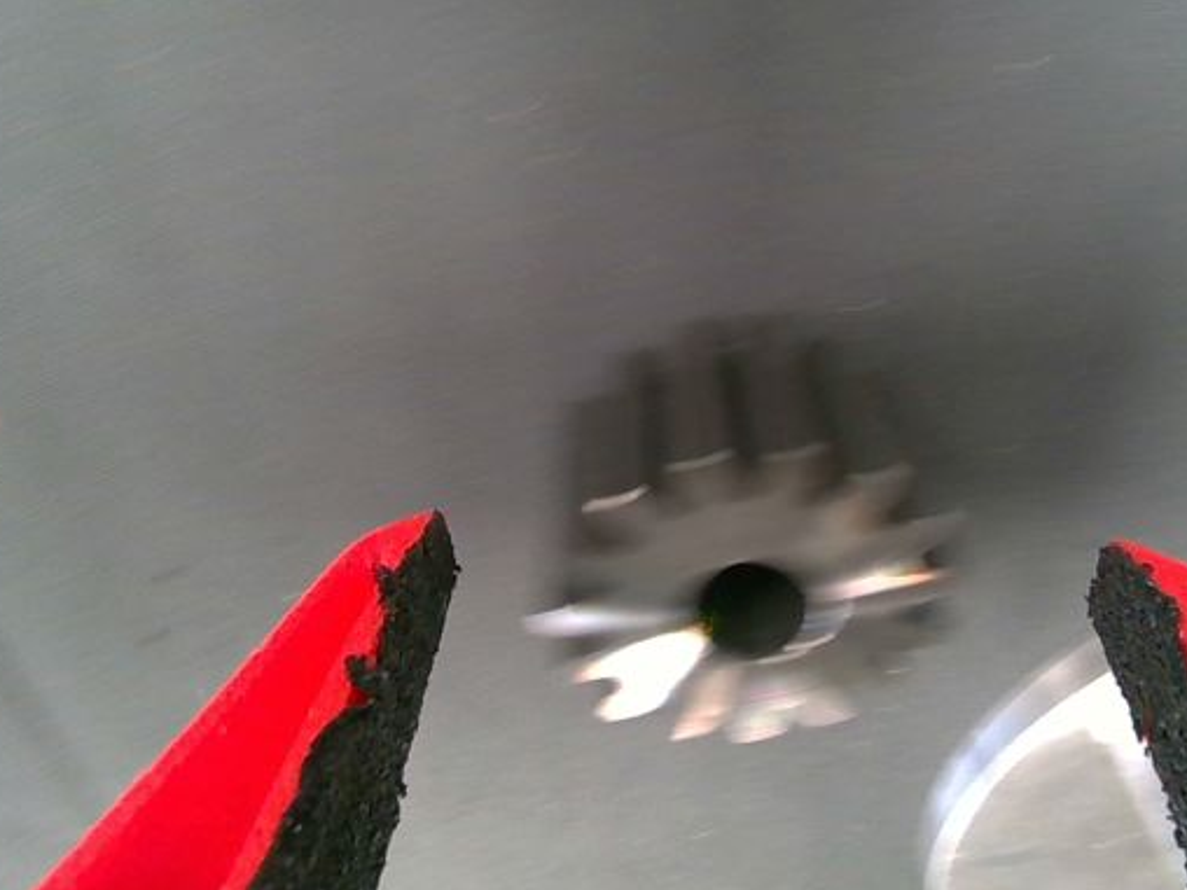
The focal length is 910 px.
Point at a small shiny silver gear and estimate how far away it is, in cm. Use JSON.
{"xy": [751, 566], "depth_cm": 9.6}
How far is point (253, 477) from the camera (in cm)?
10.7
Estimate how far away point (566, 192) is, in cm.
9.1
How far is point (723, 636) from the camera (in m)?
0.094
